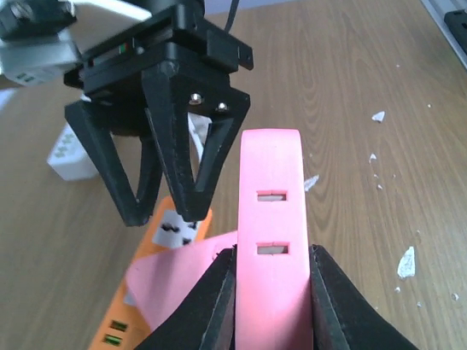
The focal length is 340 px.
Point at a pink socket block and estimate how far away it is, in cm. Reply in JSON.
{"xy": [271, 286], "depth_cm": 7.3}
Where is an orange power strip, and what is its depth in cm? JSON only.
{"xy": [124, 329], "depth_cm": 24.1}
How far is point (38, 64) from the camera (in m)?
0.15
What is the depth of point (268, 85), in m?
0.47
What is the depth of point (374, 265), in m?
0.28
